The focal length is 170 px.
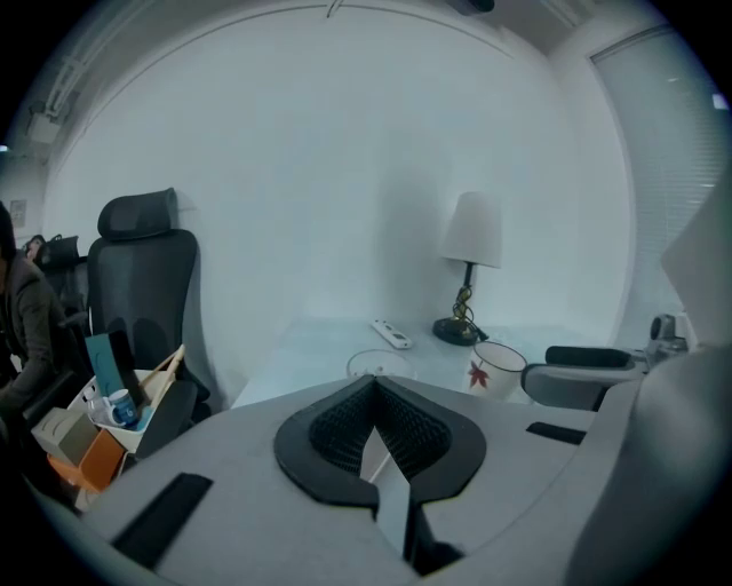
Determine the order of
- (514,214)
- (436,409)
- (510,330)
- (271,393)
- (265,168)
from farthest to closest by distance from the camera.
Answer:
(510,330)
(514,214)
(265,168)
(271,393)
(436,409)

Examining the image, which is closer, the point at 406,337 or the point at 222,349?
the point at 406,337

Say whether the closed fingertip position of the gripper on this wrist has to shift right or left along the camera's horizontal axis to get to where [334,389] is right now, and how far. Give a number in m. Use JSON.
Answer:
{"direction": "left", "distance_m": 0.028}

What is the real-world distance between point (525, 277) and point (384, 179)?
24.20 inches

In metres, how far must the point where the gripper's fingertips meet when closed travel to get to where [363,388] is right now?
0.02

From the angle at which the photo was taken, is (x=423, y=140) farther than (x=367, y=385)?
Yes

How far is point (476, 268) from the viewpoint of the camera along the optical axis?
503mm

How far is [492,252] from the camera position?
34.7 cm

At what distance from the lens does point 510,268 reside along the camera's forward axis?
51.3 cm

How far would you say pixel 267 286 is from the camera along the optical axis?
449mm

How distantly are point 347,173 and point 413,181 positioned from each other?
18.0cm

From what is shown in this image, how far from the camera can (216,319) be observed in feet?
1.49

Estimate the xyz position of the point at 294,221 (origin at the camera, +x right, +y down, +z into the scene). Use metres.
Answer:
(-0.200, -0.190, 0.417)

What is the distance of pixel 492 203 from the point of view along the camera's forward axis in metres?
0.33

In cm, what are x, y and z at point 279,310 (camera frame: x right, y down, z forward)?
(-26.3, 5.1, 46.8)

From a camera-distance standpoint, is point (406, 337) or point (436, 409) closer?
point (436, 409)

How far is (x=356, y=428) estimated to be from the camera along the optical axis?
80 mm

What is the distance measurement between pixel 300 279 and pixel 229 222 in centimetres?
27.5

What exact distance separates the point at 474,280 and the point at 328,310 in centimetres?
46.3

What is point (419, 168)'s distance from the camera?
16.22 inches

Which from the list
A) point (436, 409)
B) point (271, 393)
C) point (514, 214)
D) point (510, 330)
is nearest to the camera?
point (436, 409)

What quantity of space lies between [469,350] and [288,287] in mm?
502

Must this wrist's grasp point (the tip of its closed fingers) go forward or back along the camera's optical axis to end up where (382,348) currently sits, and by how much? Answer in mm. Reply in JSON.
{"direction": "forward", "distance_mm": 254}

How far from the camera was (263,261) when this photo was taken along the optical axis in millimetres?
432

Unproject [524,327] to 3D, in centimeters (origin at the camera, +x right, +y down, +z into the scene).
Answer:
(61.8, 13.9, 55.4)

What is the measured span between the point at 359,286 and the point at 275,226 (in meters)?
0.28

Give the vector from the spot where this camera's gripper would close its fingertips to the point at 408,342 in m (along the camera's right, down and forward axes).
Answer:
(0.077, 0.055, 0.258)
